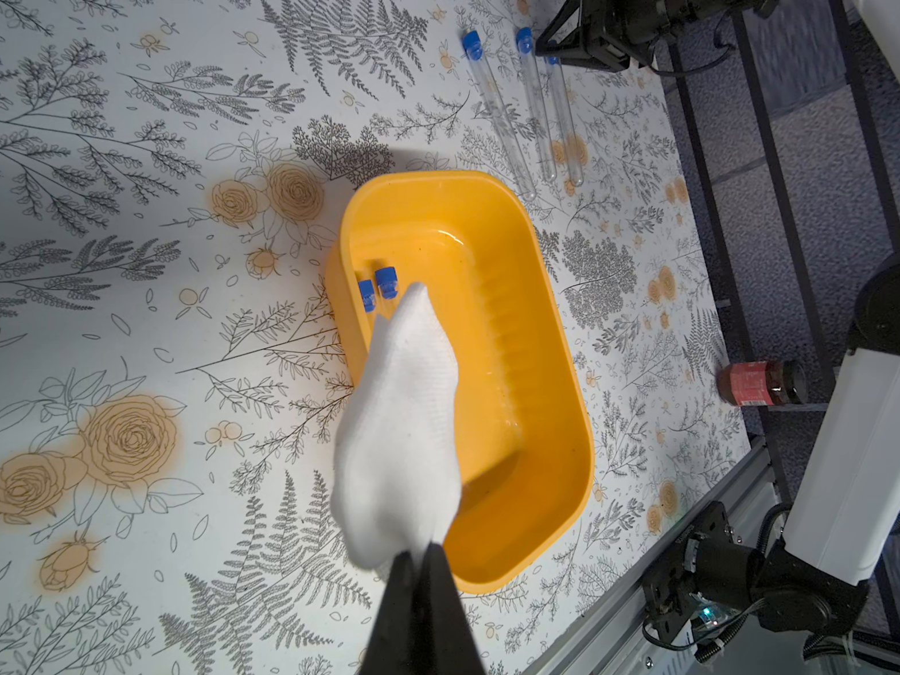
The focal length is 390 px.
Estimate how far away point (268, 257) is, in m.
0.253
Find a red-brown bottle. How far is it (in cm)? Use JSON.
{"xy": [762, 383], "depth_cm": 52.4}
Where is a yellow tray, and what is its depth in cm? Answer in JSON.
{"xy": [444, 225], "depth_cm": 32.5}
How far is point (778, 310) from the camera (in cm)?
59.9
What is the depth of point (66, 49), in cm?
21.1
